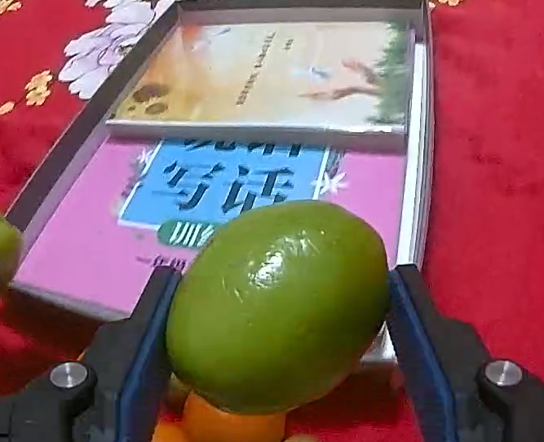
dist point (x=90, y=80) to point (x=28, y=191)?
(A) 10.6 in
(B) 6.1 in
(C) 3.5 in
(B) 6.1 in
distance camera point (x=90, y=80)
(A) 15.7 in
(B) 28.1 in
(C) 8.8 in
(A) 15.7 in
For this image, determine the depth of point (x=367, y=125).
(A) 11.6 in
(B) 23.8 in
(A) 11.6 in
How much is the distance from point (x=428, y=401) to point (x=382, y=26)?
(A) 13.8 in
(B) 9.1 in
(A) 13.8 in
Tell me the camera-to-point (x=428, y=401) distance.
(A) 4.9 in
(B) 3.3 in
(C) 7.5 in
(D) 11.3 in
(B) 3.3 in
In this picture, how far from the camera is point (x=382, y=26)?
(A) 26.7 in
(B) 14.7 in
(B) 14.7 in
